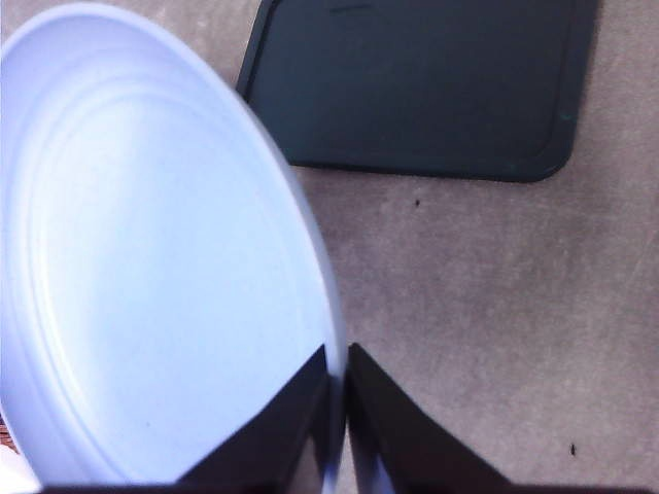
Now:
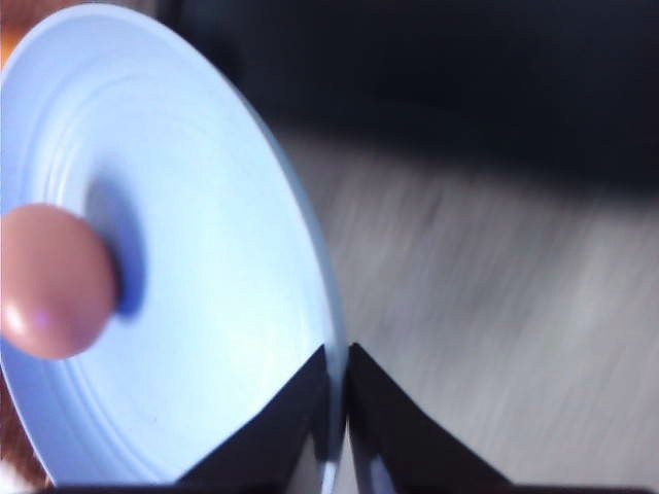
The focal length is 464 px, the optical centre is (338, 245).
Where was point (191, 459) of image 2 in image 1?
[274, 299]
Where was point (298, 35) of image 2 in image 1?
[337, 98]
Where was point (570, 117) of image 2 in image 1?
[499, 121]
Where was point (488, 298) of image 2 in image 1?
[462, 230]
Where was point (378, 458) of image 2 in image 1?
on the gripper
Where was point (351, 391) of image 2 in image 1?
on the gripper
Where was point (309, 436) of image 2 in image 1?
on the gripper
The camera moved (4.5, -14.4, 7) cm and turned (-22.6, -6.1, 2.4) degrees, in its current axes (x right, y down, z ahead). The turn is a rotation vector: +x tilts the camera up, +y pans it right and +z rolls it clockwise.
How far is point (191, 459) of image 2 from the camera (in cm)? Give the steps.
In image 1: (274, 299)
Lens distortion: small
With the camera's turn undone = (274, 299) rotated by (22.6, 6.1, -2.4) degrees = (322, 114)
Shift in y = 114 - 459 = -345 px
Pixels from centre = 114 - 245 = -131 px
Depth = (focal length × move down - pixels from centre × move ahead) / shift = (464 × (-14.4) - (-131) × 7) / (-345) = (-6681.6 - (-917)) / (-345) = -5764.6 / (-345) = 16.7 cm
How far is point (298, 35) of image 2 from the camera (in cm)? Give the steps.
In image 1: (337, 98)
Lens distortion: small
With the camera's turn undone = (337, 98) rotated by (22.6, 6.1, -2.4) degrees = (381, -150)
Shift in y = -150 - 35 = -185 px
Pixels from centre = -150 - 245 = -395 px
Depth = (focal length × move down - pixels from centre × move ahead) / shift = (464 × (-14.4) - (-395) × 7) / (-185) = (-6681.6 - (-2765)) / (-185) = -3916.6 / (-185) = 21.2 cm
